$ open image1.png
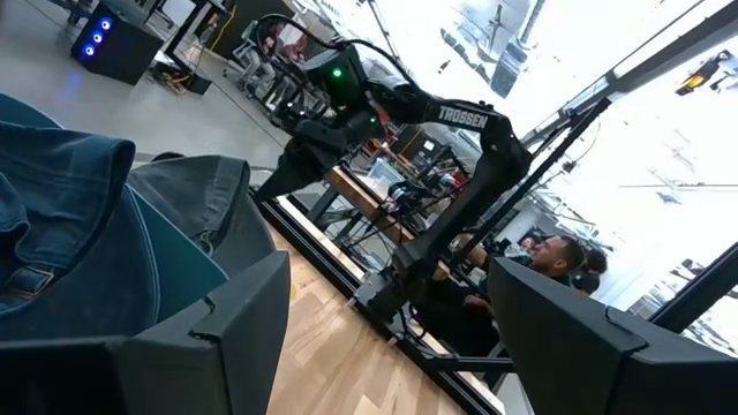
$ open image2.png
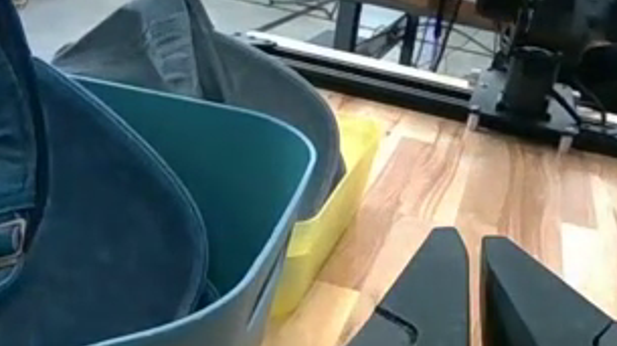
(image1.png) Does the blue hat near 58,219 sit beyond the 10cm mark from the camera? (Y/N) Y.
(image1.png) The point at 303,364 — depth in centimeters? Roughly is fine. Around 50cm.
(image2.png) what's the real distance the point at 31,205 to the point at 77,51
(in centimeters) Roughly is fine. Around 25cm.
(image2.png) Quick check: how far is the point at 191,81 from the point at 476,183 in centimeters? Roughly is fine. Around 27cm.
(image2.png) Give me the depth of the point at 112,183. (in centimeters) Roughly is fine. Around 33cm.
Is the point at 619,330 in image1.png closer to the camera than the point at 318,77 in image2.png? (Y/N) Y.
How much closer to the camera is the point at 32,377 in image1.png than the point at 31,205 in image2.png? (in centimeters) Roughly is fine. 27cm.
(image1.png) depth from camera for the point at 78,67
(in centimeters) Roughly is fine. Around 291cm.
